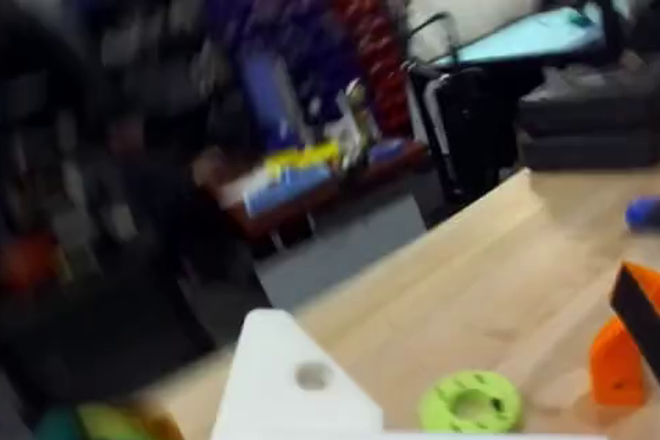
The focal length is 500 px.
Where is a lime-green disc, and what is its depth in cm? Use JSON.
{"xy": [470, 404], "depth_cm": 46.6}
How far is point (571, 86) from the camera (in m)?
0.858
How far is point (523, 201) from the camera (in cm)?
83.6
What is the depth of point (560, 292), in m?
0.587
